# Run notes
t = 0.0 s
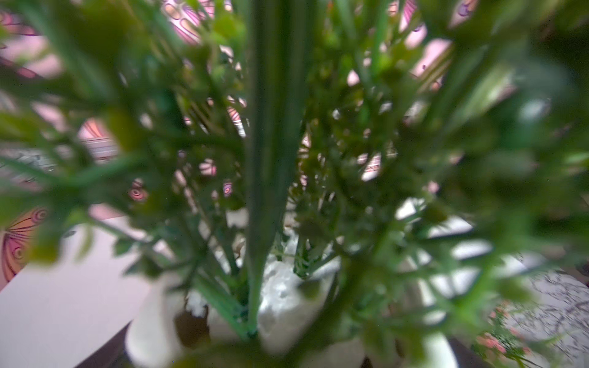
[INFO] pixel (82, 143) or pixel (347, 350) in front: pixel (82, 143)
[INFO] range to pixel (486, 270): 3.9 cm
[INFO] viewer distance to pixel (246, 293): 6.7 cm
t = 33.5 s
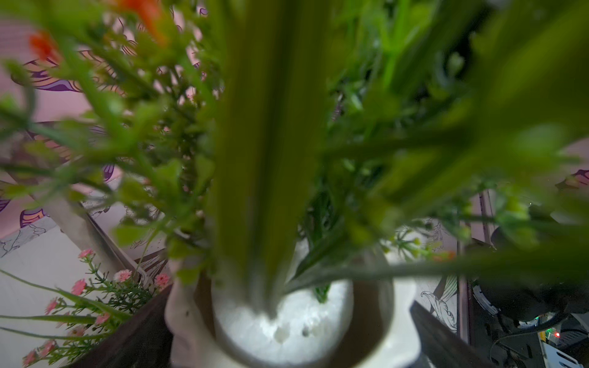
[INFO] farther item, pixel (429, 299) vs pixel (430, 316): pixel (429, 299)
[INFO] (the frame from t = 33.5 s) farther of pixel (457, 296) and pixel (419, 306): pixel (457, 296)
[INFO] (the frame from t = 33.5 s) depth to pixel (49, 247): 29.4 cm
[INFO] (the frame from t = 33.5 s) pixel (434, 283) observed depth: 32.7 cm
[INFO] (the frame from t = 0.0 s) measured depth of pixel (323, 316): 7.6 cm
